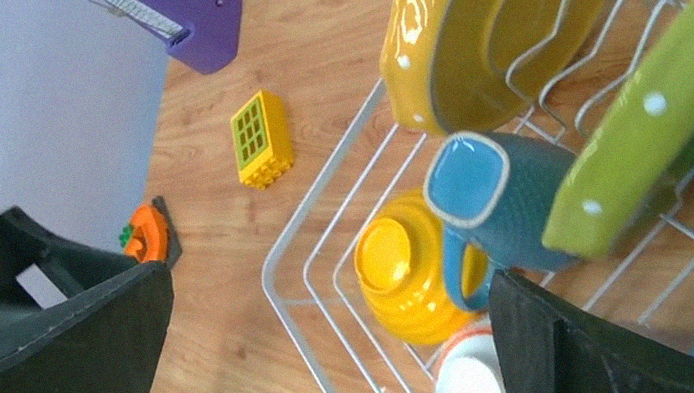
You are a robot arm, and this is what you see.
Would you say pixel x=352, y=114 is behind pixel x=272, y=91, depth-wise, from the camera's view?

No.

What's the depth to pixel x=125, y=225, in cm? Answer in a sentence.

It's 90.7 cm away.

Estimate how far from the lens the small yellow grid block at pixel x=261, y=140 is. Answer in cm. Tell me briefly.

62.1 cm from the camera.

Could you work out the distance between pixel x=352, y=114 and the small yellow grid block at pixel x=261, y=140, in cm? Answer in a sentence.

That's roughly 11.7 cm.

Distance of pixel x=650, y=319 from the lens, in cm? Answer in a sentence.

I'd estimate 33.0 cm.

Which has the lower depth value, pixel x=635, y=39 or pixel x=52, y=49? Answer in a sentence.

The closer one is pixel x=635, y=39.

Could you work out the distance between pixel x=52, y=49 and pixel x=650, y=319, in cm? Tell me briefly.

Best guess: 87.7 cm.

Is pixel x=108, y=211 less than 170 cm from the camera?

Yes.

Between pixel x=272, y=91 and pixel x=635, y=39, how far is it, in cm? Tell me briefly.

Looks like 42.8 cm.

